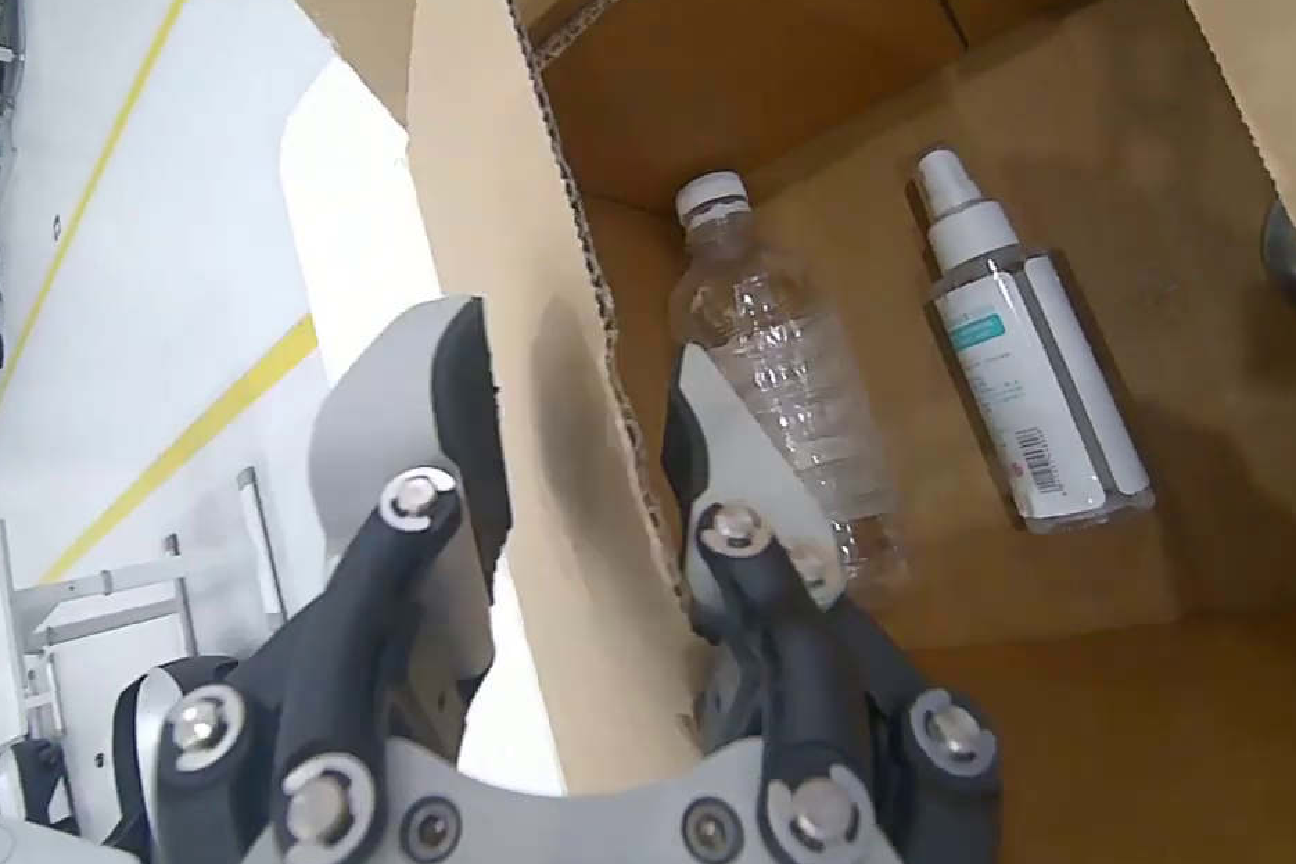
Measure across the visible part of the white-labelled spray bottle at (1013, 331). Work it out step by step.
Actual size ≈ 13.8 cm
Edges: (938, 149), (1092, 523)
Size in pixels = sqrt((1092 - 938)^2 + (523 - 149)^2) = 404 px
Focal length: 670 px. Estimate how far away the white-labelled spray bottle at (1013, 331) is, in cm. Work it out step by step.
Distance from the camera = focal length * actual size / size in pixels = 670 * 13.8 / 404 = 22.9 cm
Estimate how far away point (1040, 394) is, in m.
0.21
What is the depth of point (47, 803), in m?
2.77
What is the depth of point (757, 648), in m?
0.07
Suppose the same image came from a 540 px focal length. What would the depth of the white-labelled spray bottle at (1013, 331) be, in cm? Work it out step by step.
Distance from the camera = focal length * actual size / size in pixels = 540 * 13.8 / 404 = 18.4 cm
